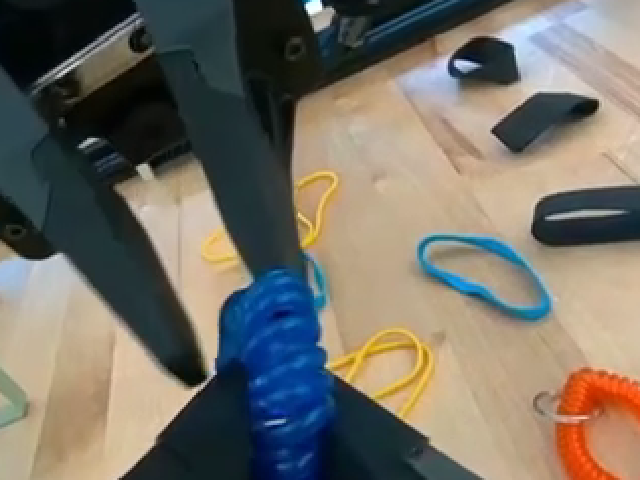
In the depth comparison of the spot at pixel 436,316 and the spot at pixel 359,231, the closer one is the spot at pixel 436,316.
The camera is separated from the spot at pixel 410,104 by 49.9 centimetres.
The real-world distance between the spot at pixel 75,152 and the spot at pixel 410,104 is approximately 39.8 centimetres.
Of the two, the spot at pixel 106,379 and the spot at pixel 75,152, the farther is the spot at pixel 106,379.
